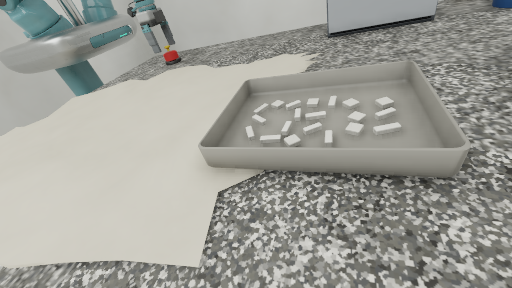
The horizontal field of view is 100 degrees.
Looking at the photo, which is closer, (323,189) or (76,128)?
(323,189)

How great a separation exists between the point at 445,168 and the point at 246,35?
1299 mm

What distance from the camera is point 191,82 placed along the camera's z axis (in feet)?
2.031

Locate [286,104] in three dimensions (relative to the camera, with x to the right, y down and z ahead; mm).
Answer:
(54, -70, 383)

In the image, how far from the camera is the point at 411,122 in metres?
0.273

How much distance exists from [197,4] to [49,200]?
128.4cm

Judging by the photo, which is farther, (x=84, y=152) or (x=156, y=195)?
(x=84, y=152)

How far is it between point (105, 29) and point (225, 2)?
62.0 centimetres

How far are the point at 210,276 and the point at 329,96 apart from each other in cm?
31.3

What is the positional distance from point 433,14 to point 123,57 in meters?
1.848

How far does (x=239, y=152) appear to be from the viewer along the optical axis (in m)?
0.261

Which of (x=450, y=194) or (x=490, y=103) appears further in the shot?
(x=490, y=103)

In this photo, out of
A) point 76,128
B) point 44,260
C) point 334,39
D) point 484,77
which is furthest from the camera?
point 334,39

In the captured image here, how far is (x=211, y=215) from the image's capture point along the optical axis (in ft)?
0.781

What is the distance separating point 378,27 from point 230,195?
0.632 meters

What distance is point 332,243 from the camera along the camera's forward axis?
188 mm

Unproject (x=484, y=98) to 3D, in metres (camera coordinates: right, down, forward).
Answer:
(0.300, -0.060, 0.286)

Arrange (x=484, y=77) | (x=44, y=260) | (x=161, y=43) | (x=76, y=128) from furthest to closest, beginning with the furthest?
(x=161, y=43), (x=76, y=128), (x=484, y=77), (x=44, y=260)

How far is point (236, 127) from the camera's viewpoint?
362mm

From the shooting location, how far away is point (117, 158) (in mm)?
381

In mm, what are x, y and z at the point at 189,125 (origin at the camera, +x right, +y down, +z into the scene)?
(-127, -35, 415)

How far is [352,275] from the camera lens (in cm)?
16.6

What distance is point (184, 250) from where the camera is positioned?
0.697 ft
